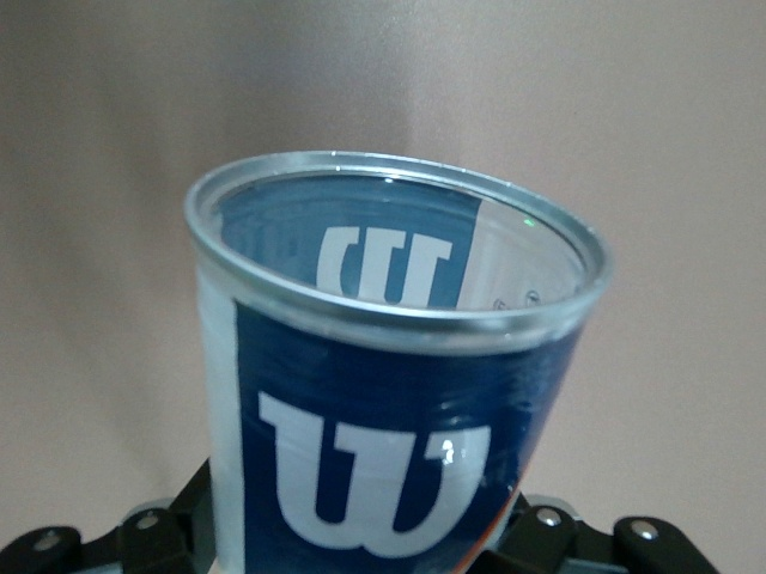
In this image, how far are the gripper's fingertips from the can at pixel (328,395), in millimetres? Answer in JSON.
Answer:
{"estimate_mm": 82}
